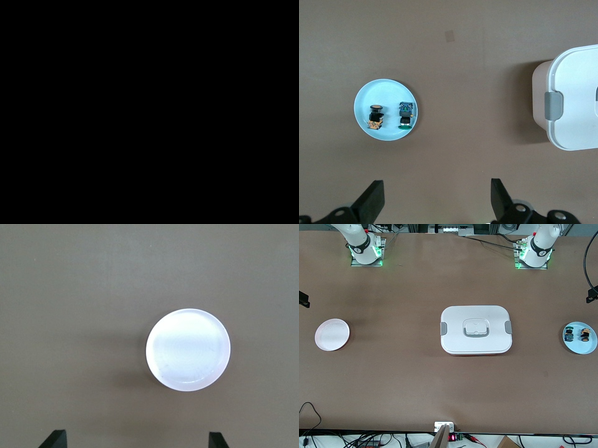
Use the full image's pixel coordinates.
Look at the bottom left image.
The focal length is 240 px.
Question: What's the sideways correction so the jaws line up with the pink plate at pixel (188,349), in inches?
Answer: right: 3.4 inches

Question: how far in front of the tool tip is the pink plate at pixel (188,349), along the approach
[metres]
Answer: 0.383 metres

